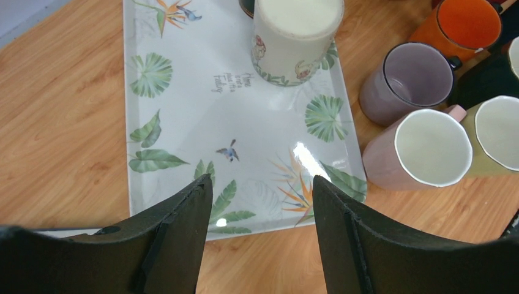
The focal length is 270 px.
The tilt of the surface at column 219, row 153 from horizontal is 0°.
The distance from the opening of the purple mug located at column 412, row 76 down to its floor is 7.4 cm.
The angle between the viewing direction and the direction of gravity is 14°.
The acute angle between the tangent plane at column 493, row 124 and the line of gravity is 79°.
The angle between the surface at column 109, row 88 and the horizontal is 0°.
